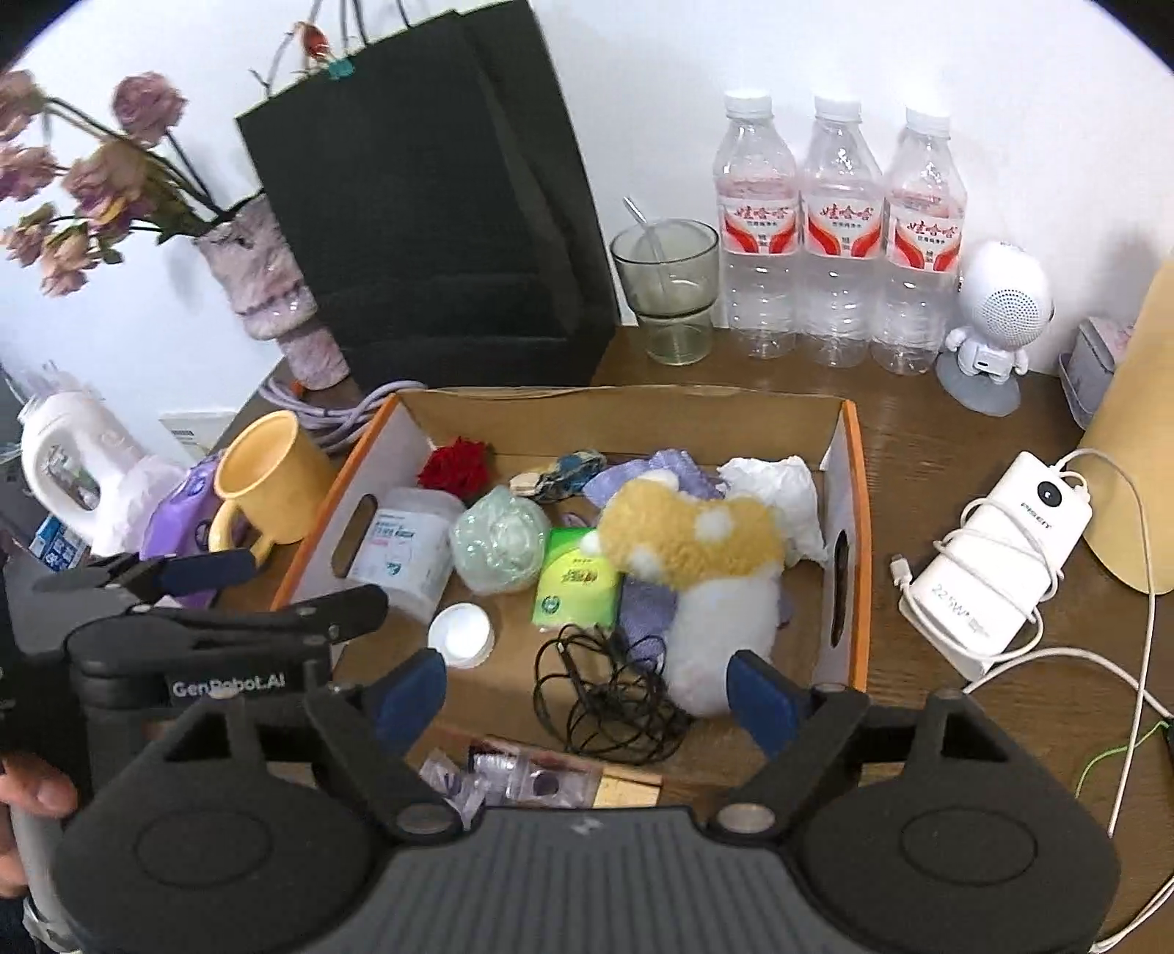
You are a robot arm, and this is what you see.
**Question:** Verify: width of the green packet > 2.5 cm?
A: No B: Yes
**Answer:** B

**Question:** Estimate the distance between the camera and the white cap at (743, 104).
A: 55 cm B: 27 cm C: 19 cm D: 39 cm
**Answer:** B

